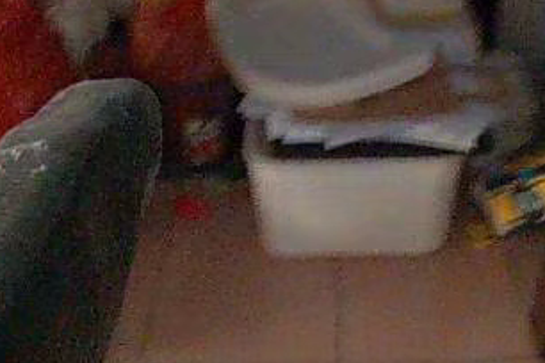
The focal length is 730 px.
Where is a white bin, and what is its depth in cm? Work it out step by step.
Pixel: (325, 207)
Opposite edges: (251, 187), (450, 217)
Apparent size = sqrt((450 - 251)^2 + (217 - 187)^2) = 201 px
True size: about 29.9 cm
Distance from the camera = focal length * true size / apparent size = 730 * 29.9 / 201 = 108.6 cm
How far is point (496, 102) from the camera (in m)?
1.034
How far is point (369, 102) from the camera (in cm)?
102.4
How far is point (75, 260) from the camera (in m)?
0.070
